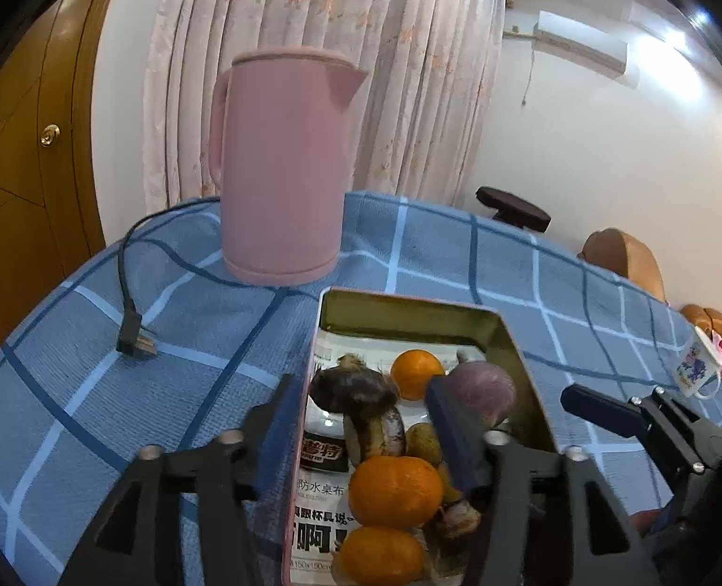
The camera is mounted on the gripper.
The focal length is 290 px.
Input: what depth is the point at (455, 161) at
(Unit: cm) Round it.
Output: approximately 197 centimetres
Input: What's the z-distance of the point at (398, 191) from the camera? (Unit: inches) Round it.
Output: approximately 64 inches
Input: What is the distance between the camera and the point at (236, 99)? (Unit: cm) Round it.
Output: approximately 19 centimetres
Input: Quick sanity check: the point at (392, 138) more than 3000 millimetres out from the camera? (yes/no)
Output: no
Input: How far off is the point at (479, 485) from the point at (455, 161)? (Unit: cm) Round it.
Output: approximately 229 centimetres
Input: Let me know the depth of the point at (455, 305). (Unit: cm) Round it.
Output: approximately 23 centimetres
